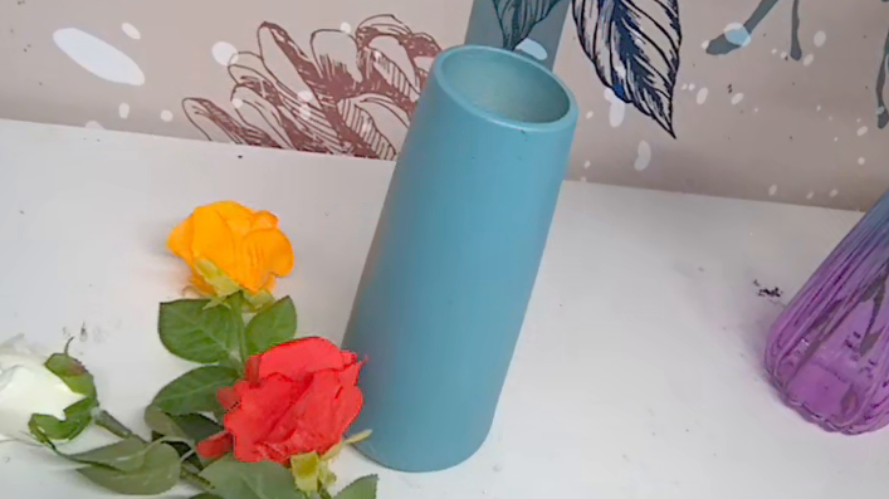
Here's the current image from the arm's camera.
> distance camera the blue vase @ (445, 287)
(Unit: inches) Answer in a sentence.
From the viewpoint of this photo, the blue vase @ (445, 287) is 16.3 inches away.
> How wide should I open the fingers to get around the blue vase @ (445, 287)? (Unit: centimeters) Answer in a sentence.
To grasp the blue vase @ (445, 287), the gripper must open about 8.2 centimeters.
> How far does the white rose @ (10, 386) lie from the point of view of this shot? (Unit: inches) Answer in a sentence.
Looking through the camera, the white rose @ (10, 386) is about 16.3 inches away.
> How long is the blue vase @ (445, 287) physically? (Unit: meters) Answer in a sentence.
The estimated length of the blue vase @ (445, 287) is 0.221 meters.
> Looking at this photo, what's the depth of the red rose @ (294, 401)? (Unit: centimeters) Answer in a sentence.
The red rose @ (294, 401) lies at roughly 41.2 centimeters from the camera.
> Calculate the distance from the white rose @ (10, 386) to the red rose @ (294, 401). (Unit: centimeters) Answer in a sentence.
In the real scene, the white rose @ (10, 386) and the red rose @ (294, 401) are separated by 14.0 centimeters, point to point.
